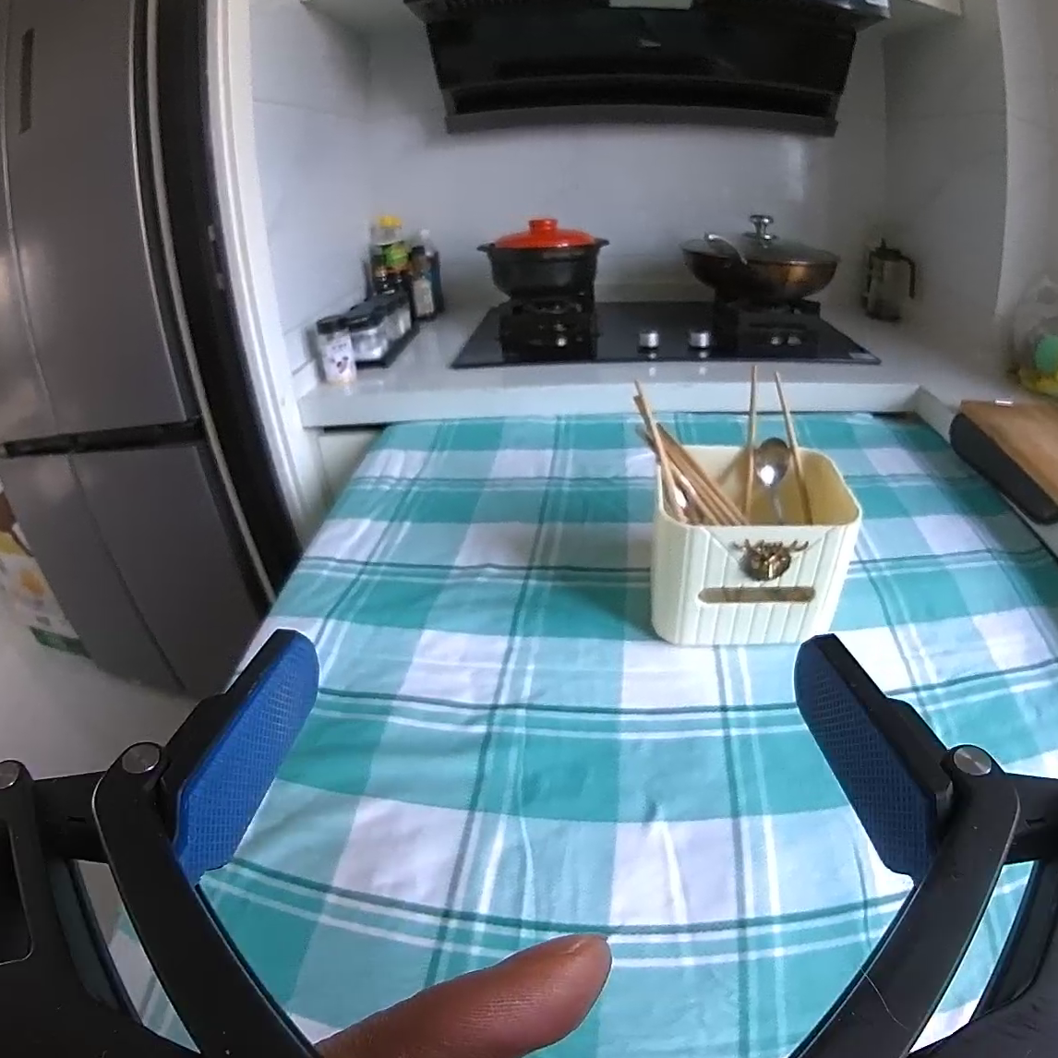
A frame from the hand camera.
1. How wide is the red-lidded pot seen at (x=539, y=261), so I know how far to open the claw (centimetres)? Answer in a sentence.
The breadth of the red-lidded pot seen at (x=539, y=261) is about 20.0 centimetres.
